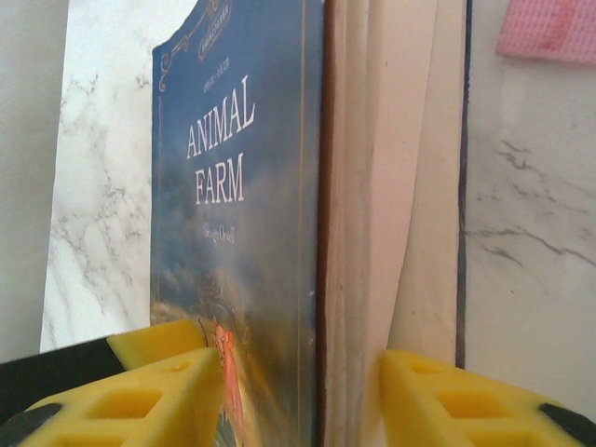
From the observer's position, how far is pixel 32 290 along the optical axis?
0.401 meters

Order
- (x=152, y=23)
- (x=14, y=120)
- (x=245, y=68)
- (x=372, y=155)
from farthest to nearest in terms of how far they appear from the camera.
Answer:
1. (x=14, y=120)
2. (x=152, y=23)
3. (x=245, y=68)
4. (x=372, y=155)

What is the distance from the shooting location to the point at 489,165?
91mm

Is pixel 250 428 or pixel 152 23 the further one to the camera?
pixel 152 23

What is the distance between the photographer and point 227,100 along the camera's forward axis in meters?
0.115

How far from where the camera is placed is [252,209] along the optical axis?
0.104m

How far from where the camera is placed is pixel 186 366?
0.080 metres

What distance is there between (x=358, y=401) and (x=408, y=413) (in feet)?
0.061

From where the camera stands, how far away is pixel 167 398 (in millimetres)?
67

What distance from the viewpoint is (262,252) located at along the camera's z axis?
0.328 feet

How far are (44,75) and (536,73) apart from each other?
0.418m

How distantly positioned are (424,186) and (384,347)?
4.1 centimetres

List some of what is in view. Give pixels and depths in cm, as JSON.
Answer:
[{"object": "book", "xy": [242, 185], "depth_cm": 10.8}]

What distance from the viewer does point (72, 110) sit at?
29.2 centimetres

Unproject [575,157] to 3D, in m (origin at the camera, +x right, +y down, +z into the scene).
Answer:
(0.061, -0.014, 0.079)

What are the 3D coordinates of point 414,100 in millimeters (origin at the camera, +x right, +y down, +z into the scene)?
(27, -29, 84)

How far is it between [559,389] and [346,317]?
0.167 feet

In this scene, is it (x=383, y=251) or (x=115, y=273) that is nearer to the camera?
(x=383, y=251)
